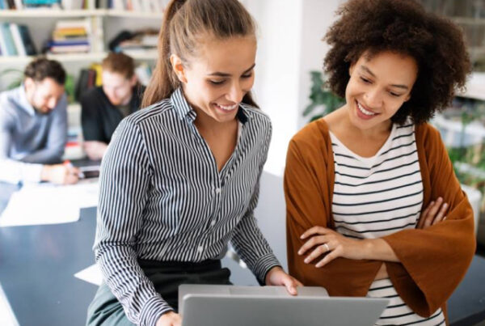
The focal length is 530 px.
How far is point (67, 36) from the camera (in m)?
4.352
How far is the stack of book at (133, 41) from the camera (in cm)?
466.4
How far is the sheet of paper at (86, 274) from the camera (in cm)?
184.2
